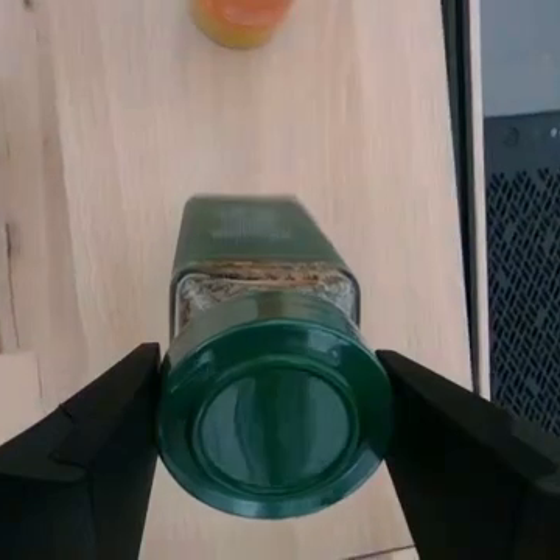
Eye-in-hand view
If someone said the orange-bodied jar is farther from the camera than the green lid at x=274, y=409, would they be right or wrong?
Right
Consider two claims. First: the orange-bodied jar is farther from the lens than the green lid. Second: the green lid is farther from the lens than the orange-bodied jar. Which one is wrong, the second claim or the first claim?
The second claim
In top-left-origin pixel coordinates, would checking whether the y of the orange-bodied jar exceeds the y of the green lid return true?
No
